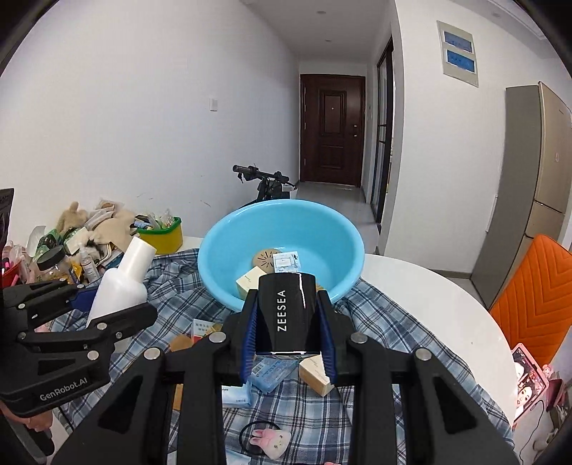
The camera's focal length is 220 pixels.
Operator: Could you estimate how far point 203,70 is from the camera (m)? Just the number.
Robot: 0.965
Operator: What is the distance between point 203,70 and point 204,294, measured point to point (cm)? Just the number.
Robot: 130.2
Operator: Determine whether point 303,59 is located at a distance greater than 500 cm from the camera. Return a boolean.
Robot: false
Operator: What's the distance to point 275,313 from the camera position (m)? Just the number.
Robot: 0.104
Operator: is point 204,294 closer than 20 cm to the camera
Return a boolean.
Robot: false
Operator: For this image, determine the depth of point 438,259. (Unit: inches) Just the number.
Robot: 59.7
